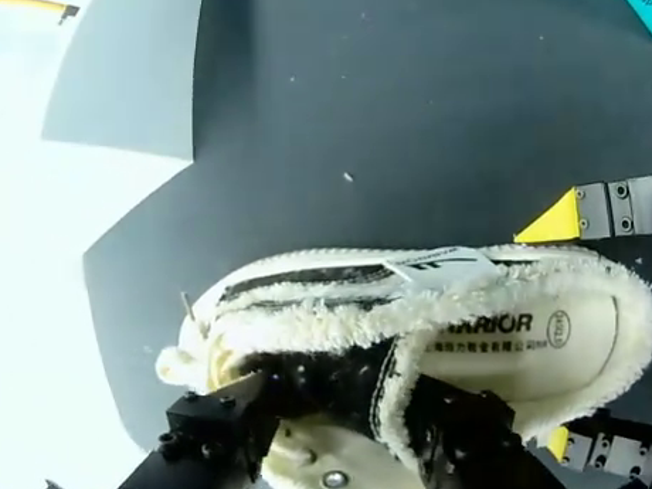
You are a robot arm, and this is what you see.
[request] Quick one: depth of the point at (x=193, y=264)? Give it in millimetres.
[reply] 246 mm
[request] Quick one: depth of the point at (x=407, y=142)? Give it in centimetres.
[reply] 15.8 cm
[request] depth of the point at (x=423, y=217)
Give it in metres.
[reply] 0.155 m
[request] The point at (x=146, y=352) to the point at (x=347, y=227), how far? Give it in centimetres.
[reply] 30.4 cm
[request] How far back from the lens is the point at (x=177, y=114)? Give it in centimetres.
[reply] 22.3 cm
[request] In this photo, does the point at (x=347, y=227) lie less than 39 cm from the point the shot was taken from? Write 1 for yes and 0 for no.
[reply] 1
